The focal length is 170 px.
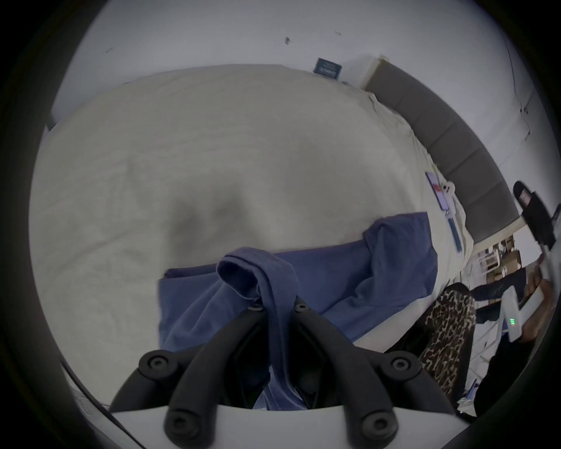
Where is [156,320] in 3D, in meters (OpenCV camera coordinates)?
(-0.149, 0.114, 0.140)

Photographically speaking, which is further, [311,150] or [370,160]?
[370,160]

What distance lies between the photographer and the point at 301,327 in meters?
0.07

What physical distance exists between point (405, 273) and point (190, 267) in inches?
12.16

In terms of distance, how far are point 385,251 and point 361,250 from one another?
0.04m

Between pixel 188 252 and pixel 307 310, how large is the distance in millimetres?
165

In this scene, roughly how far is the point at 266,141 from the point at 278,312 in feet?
0.96

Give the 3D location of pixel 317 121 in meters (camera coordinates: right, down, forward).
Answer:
(0.097, -0.275, 0.377)

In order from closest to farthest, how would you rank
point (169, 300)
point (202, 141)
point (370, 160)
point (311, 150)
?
point (169, 300) → point (202, 141) → point (311, 150) → point (370, 160)

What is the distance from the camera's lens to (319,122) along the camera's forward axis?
0.38 metres

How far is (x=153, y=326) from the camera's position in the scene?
135 millimetres

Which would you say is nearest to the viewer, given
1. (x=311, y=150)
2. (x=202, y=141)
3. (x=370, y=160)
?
(x=202, y=141)

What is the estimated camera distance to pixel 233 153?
0.26 m

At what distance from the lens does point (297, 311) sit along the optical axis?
0.08 meters

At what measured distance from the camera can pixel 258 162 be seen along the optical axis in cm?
26.6

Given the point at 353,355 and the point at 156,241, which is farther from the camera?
the point at 156,241

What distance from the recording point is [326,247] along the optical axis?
235 mm

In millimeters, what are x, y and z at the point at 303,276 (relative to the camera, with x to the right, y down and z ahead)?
(28, 64, 199)

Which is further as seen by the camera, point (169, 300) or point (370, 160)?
point (370, 160)

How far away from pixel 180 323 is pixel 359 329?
224 mm

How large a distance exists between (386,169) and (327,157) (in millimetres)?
197

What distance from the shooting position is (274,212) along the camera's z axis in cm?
23.7

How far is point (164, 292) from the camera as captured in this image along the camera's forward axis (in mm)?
155
